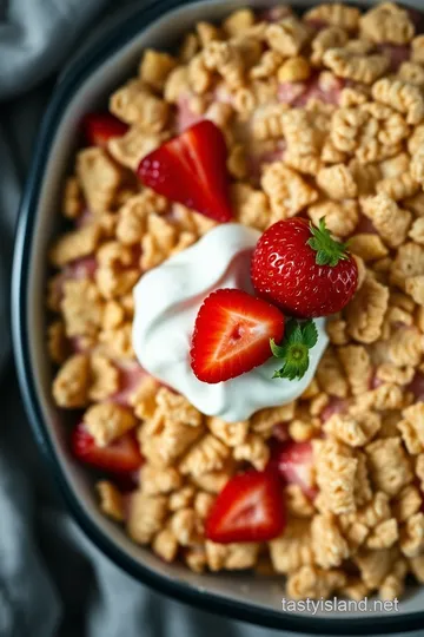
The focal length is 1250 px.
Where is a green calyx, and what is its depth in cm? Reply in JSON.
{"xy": [295, 349], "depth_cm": 37.2}
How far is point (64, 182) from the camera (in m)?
0.436
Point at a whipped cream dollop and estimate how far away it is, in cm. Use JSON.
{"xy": [178, 320], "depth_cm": 39.9}
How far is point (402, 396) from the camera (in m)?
0.399
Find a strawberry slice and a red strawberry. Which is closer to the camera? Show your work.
Strawberry slice: at (192, 171), depth ≈ 41.0 cm
Red strawberry: at (303, 269), depth ≈ 36.9 cm
Compare the depths: 36.9 < 41.0
Answer: red strawberry
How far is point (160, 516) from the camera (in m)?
0.420
